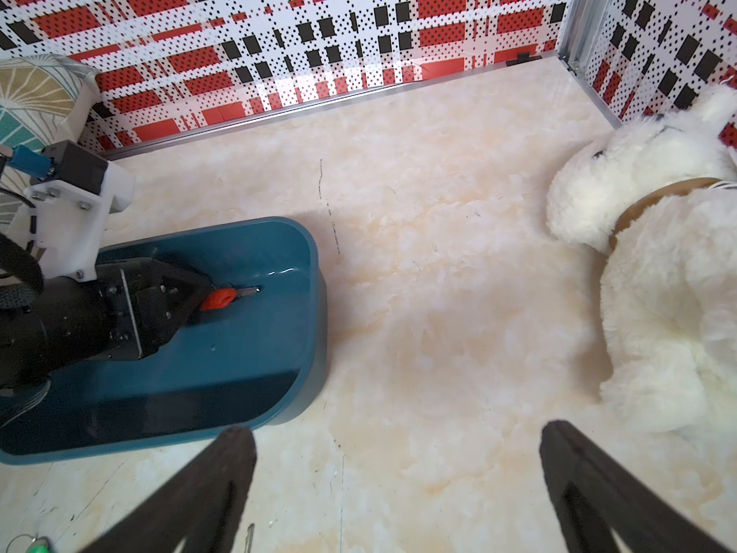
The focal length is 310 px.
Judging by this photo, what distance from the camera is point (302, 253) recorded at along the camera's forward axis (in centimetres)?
30.7

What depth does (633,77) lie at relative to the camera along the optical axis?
38.4 centimetres

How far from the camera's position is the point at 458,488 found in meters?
0.221

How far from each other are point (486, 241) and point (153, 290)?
0.292 m

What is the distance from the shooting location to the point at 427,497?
22.3cm

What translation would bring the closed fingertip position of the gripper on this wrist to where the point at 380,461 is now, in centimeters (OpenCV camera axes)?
(0.1, 8.3, 14.4)

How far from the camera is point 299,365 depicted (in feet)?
0.937

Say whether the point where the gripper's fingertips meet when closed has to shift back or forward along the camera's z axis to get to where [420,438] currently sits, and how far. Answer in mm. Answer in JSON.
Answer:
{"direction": "forward", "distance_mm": 145}

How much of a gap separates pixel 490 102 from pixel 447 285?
0.895 ft

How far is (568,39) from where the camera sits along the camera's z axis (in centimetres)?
44.8

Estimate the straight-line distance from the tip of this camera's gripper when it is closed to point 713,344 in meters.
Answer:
0.170

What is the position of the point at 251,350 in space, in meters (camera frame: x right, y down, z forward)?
(-0.108, 0.065, 0.303)

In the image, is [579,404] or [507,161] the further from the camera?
[507,161]

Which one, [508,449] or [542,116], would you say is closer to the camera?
[508,449]

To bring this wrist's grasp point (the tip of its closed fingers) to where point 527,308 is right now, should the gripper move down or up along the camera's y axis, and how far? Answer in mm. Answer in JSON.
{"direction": "up", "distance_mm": 22}

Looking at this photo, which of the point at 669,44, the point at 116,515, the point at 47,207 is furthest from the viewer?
the point at 669,44

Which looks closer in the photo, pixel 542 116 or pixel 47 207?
pixel 47 207

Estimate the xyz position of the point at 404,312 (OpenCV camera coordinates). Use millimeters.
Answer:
(35, 32, 293)

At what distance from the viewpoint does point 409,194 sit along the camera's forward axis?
0.360 metres

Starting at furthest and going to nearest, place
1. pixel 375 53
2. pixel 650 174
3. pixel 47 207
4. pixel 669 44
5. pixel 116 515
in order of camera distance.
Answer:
1. pixel 375 53
2. pixel 669 44
3. pixel 116 515
4. pixel 47 207
5. pixel 650 174

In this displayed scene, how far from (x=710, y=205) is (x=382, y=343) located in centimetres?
24.3

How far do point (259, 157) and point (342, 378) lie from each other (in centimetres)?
31.8

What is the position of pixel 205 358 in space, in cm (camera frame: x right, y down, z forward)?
(-15.3, 7.2, 30.9)

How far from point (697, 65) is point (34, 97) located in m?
0.764

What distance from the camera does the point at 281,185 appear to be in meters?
0.409

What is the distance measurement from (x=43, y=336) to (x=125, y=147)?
0.469m

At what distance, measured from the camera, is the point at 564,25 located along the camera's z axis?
1.458ft
